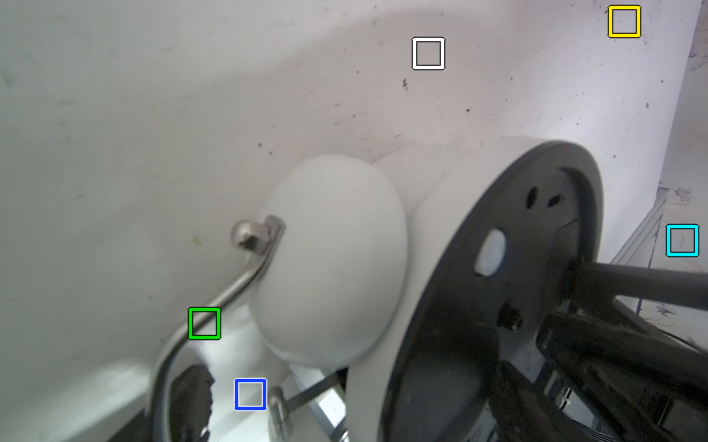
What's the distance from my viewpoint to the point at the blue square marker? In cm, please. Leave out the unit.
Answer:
11.3
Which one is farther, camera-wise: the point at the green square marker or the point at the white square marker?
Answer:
point at the white square marker
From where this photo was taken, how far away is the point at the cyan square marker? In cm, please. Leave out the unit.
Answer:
50.7
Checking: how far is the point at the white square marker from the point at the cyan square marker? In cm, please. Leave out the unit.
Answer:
64.3
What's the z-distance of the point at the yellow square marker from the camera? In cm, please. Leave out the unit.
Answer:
21.9
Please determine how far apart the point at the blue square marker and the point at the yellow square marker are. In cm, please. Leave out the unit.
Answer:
32.0
